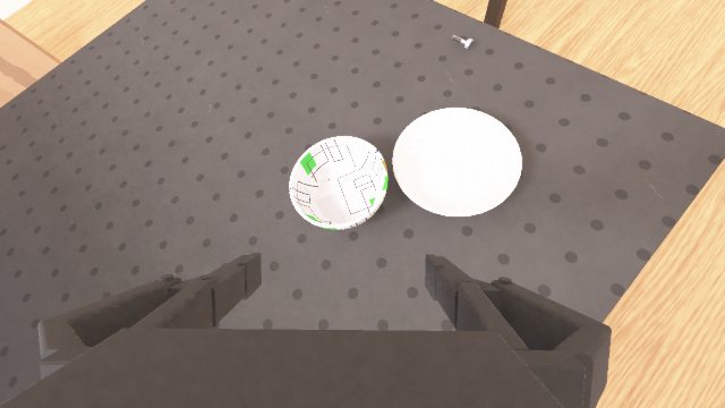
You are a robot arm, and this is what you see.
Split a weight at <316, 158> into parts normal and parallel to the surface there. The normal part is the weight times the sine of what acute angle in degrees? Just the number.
15
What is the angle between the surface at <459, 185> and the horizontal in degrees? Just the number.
0
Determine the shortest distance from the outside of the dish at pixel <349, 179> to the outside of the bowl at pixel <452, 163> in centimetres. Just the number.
1.1
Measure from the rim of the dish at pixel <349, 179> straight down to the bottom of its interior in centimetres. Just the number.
4.2
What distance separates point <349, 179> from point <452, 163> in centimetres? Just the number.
13.2
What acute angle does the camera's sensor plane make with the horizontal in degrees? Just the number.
23
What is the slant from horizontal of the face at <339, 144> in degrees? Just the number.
78
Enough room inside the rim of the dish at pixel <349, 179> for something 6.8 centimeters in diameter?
Yep.
